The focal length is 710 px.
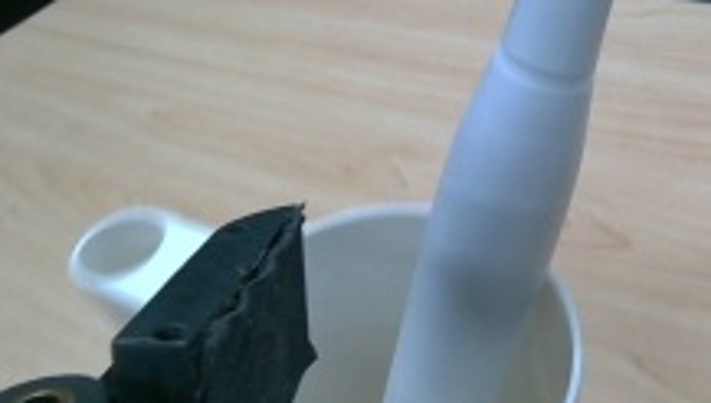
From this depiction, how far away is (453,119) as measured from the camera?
336mm

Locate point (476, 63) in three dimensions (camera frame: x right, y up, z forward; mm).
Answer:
(64, 71, 365)

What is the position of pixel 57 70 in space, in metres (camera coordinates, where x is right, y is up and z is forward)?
(-0.167, 0.075, 0.441)

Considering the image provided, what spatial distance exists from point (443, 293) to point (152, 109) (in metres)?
0.29

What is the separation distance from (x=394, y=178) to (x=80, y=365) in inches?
5.50

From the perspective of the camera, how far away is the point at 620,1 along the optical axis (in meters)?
0.38

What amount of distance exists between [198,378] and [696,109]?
297mm

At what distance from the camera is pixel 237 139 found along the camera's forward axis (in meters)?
0.36

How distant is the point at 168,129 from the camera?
0.38 metres

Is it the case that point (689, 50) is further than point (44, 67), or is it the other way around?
point (44, 67)

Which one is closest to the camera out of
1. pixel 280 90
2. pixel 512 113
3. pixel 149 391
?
pixel 149 391

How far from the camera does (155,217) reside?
0.17 m

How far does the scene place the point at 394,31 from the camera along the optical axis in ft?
1.32

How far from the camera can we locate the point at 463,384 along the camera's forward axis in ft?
0.45

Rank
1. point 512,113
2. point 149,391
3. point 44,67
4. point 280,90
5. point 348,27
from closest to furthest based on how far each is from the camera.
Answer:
1. point 149,391
2. point 512,113
3. point 280,90
4. point 348,27
5. point 44,67

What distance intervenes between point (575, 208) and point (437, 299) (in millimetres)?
165

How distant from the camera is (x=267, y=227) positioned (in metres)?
0.10

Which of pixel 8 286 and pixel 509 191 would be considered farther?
pixel 8 286

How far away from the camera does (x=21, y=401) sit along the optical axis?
0.07m

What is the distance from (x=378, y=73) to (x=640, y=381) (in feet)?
0.71

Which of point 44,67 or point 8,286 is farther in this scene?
point 44,67

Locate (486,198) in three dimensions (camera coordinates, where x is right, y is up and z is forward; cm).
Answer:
(2.2, 0.1, 11.9)

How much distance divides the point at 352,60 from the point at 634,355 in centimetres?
22.9
